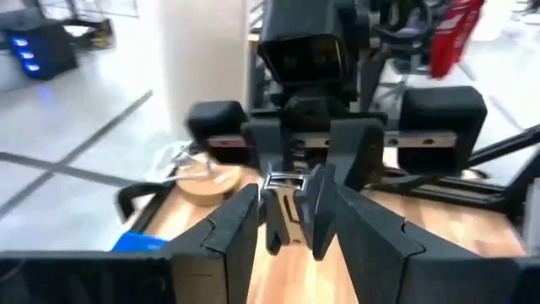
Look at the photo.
depth of the surface at <214, 239>
(in inches) Answer in JSON. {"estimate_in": 2.5}
need distance the surface at <173, 201> to the surface at <332, 141>
(in inches) Answer in JSON. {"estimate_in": 19.2}
Which is the far one, the surface at <501, 54> or the surface at <332, 141>? Answer in JSON. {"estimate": "surface at <501, 54>"}
What is the distance between the camera and the surface at <212, 225>, in inches? Answer in JSON. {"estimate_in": 2.8}
Would you say the surface at <173, 201> lies more than 10 inches from where the camera is? Answer in JSON. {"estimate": true}
Give me the range from the camera to the surface at <463, 242>. (in inches) Answer in JSON. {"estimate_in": 21.0}
